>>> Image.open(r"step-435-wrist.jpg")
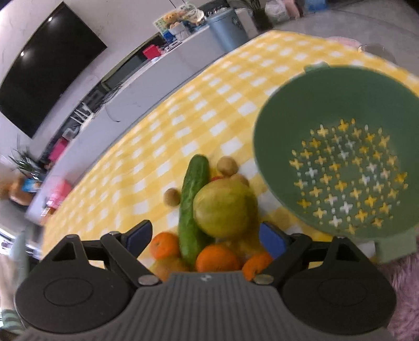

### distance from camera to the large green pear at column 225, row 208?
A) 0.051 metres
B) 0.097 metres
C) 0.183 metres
C) 0.183 metres

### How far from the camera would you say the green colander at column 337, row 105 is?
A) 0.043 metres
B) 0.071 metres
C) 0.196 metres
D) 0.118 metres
C) 0.196 metres

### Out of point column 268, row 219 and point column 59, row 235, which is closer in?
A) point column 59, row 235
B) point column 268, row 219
B) point column 268, row 219

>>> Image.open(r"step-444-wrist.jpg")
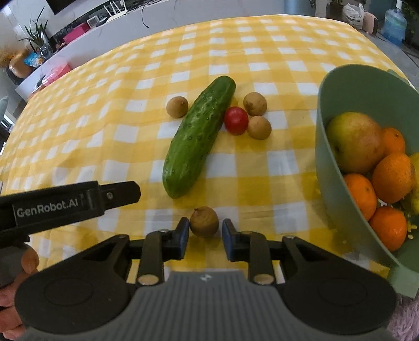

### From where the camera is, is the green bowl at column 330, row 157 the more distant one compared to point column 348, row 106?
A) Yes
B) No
B) No

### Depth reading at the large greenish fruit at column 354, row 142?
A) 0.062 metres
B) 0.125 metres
B) 0.125 metres

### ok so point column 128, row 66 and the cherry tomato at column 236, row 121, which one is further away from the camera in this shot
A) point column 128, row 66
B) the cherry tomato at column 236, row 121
A) point column 128, row 66

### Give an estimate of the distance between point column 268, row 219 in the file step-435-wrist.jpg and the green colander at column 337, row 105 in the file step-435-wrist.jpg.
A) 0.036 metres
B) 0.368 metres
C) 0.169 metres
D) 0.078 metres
C) 0.169 metres

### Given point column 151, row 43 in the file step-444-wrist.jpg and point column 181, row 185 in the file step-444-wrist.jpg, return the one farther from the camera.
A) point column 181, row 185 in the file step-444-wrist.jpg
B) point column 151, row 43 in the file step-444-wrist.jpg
B) point column 151, row 43 in the file step-444-wrist.jpg

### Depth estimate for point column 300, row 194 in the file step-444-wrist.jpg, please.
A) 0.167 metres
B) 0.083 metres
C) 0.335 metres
A) 0.167 metres

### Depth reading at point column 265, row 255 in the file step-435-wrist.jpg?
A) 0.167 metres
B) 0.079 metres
A) 0.167 metres

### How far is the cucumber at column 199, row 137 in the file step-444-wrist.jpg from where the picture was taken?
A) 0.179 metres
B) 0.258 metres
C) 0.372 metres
A) 0.179 metres

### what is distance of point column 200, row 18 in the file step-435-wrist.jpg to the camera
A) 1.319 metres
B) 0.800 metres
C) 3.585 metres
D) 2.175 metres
A) 1.319 metres

